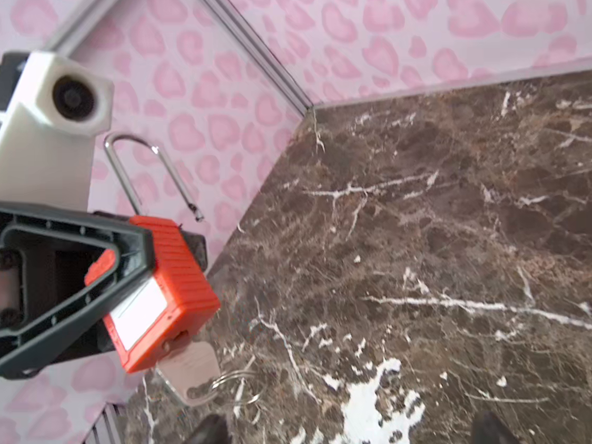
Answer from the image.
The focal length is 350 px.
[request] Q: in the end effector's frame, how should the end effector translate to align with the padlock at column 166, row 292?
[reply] left: 65 mm; up: 10 mm
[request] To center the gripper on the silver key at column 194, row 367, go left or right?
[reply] left
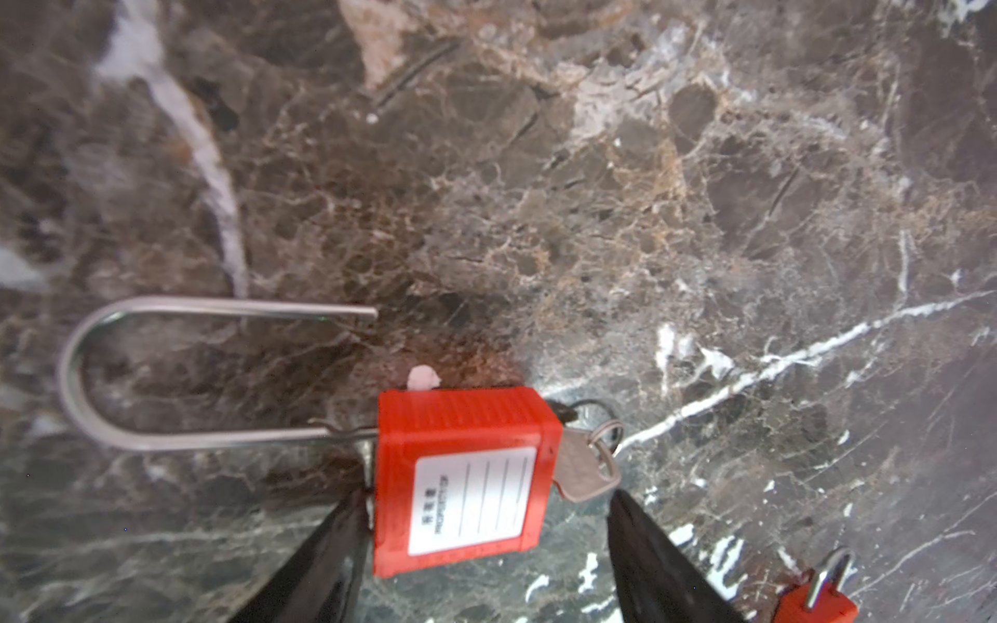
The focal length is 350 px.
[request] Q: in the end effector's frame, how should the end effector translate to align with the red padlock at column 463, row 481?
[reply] left: 4 mm; up: 15 mm
